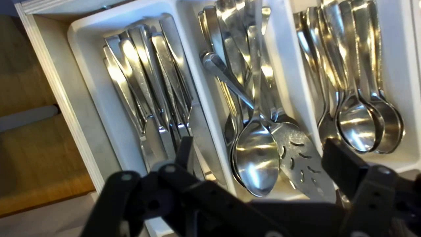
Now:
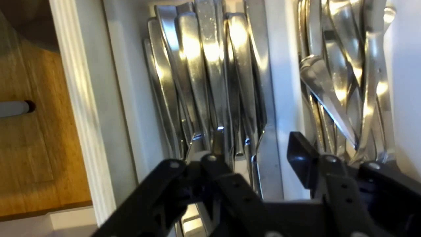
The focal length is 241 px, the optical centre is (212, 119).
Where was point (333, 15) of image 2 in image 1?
[224, 20]
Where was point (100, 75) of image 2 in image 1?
[74, 90]
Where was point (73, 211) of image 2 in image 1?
hidden
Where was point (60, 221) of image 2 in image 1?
hidden
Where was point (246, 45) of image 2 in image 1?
[167, 52]
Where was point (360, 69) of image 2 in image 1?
[248, 56]
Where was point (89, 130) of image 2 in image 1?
[72, 121]
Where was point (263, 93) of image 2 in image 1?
[185, 82]
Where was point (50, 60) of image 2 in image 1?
hidden
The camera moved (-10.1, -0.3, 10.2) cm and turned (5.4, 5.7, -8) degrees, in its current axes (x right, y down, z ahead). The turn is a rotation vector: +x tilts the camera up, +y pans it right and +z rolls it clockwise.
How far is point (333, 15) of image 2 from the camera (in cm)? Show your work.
Same point in image 1: (224, 20)
Lens distortion: small
With the camera's turn undone = (224, 20) rotated by (-5.4, -5.7, 8) degrees = (212, 47)
Disparity in x = 212 - 333 = -121 px
Pixels from centre = 212 - 212 = 0 px
Depth = (focal length * move right - pixels from centre * move ahead) / disparity = (241 * (-10.1) - 0 * 10.2) / (-121) = (-2434.1 - 0) / (-121) = -2434.1 / (-121) = 20.1 cm
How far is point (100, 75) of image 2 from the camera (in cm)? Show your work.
Same point in image 1: (74, 90)
Lens distortion: small
With the camera's turn undone = (74, 90) rotated by (-5.4, -5.7, 8) degrees = (46, 90)
Disparity in x = 46 - 100 = -54 px
Pixels from centre = 46 - 212 = -166 px
Depth = (focal length * move right - pixels from centre * move ahead) / disparity = (241 * (-10.1) - (-166) * 10.2) / (-54) = (-2434.1 - (-1693.2)) / (-54) = -740.9 / (-54) = 13.7 cm
